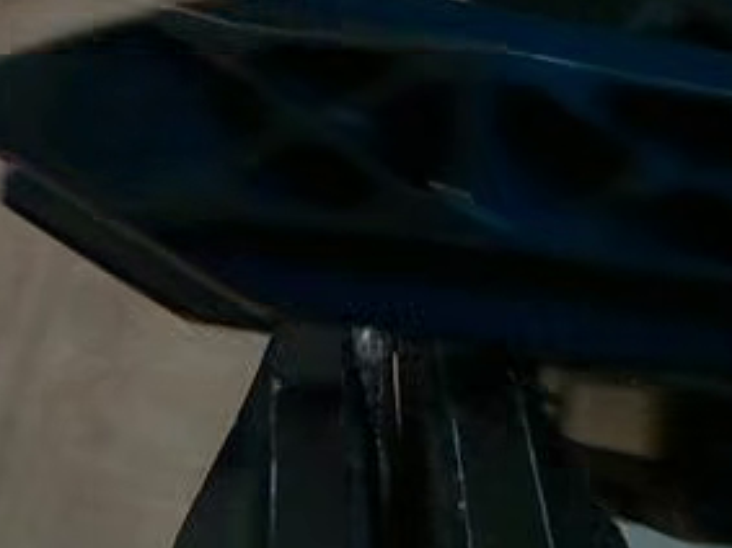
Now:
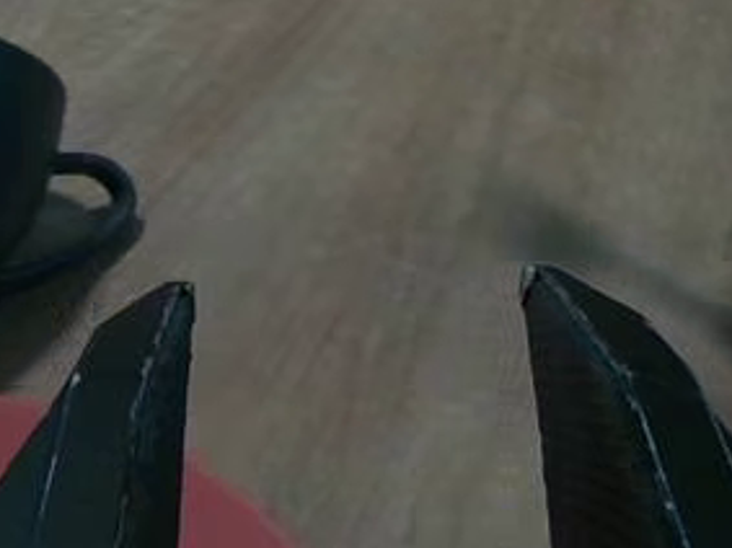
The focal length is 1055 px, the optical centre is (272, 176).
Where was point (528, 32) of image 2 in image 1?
[49, 268]
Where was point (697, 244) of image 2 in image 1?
hidden
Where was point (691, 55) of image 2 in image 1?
hidden
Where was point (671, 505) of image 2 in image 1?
on the gripper
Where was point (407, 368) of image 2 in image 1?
out of view
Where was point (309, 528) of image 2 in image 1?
out of view
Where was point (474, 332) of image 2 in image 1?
out of view
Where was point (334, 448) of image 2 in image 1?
out of view
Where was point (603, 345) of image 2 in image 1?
on the gripper
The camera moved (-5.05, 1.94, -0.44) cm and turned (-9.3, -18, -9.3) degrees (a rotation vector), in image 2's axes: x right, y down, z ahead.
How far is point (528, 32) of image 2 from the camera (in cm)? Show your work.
Match in image 1: (49, 268)
Lens distortion: small
Without the rotation = (49, 268) rotated by (9.3, 18, 9.3) degrees = (386, 86)
Shift in x = 386 - 528 = -142 px
Pixels from centre = 386 - 272 = 114 px
Depth = (focal length * move right - pixels from centre * move ahead) / shift = (1055 * (-5.05) - 114 * (-0.44)) / (-142) = (-5327.75 - (-50.16)) / (-142) = -5277.59 / (-142) = 37.2 cm
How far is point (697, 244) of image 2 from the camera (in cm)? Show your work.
Match in image 1: hidden, so can't triangulate
Depth: about 29.2 cm
